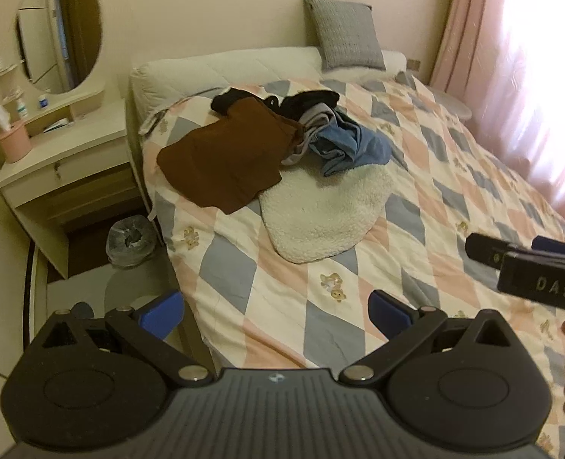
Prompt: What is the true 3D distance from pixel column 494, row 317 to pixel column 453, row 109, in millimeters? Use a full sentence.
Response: Between pixel column 494, row 317 and pixel column 453, row 109, the distance is 1879 millimeters.

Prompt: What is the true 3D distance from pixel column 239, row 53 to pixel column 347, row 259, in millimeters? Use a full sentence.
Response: Between pixel column 239, row 53 and pixel column 347, row 259, the distance is 957 millimeters.

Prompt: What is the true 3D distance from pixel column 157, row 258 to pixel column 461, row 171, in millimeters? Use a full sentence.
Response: Between pixel column 157, row 258 and pixel column 461, row 171, the distance is 1340 millimeters.

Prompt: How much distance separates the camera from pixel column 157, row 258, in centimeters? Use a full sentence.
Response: The distance between the lens and pixel column 157, row 258 is 120.1 centimeters.

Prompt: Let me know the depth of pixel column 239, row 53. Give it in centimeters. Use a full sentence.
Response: In this image, the depth of pixel column 239, row 53 is roughly 101.2 centimeters.

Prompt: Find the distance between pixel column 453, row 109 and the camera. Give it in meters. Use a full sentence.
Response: Pixel column 453, row 109 is at a depth of 1.438 meters.

